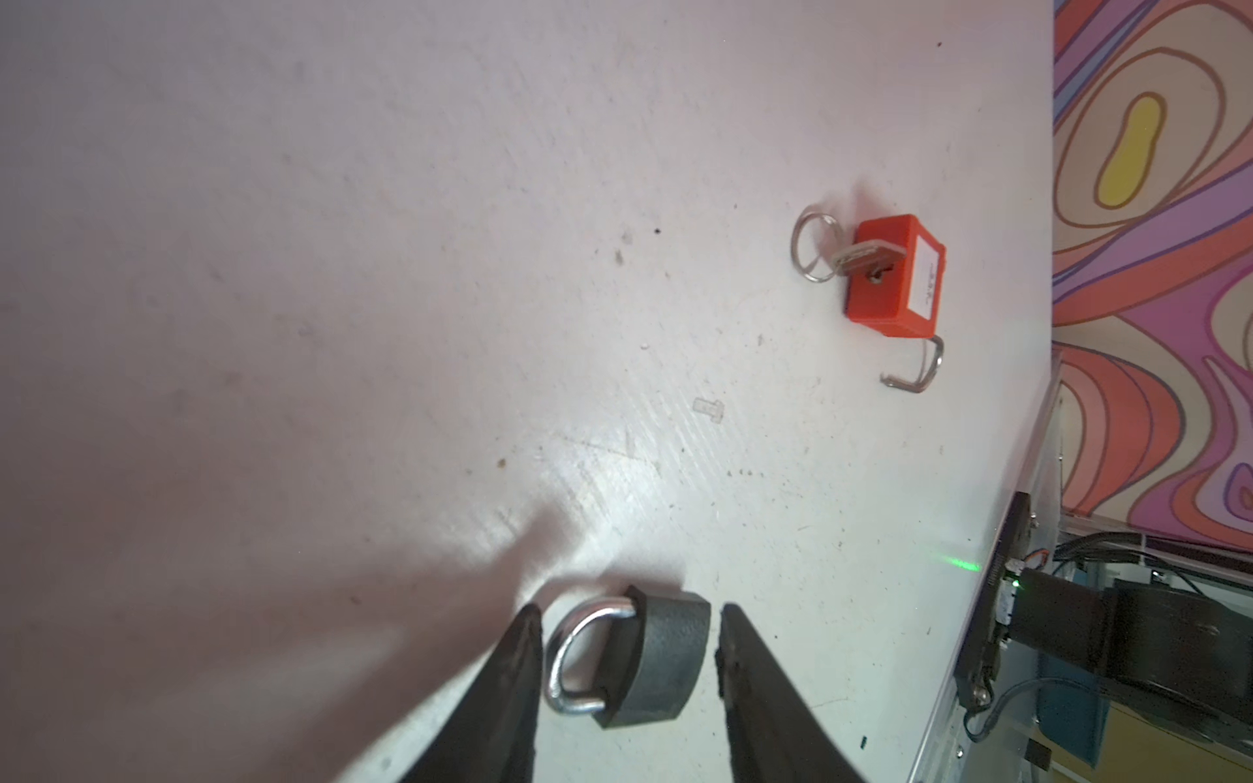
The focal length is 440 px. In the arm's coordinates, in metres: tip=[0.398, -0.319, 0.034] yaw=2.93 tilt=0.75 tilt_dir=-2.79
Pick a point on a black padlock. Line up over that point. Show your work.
Black padlock: at (658, 629)
Where the gripper would land: (578, 598)
Error right in the image ≈ 0.017 m
Error up in the image ≈ -0.010 m
Image right, in the arm's axes = (cos(yaw), sin(yaw)) = (cos(2.93), sin(2.93)) = (-0.978, 0.210)
Image up, in the arm's axes = (-sin(yaw), cos(yaw)) = (-0.210, -0.978)
Move = error right × image right + error up × image up = 0.017 × (-0.978, 0.210) + (-0.010) × (-0.210, -0.978) = (-0.015, 0.013) m
Goal = tip + move = (0.398, -0.319) + (-0.015, 0.013) = (0.383, -0.306) m
Distance to move = √((-0.015)² + 0.013²) = 0.01985 m
Lined up before the move (within 0.02 m)? 0.01985 < 0.02, so yes
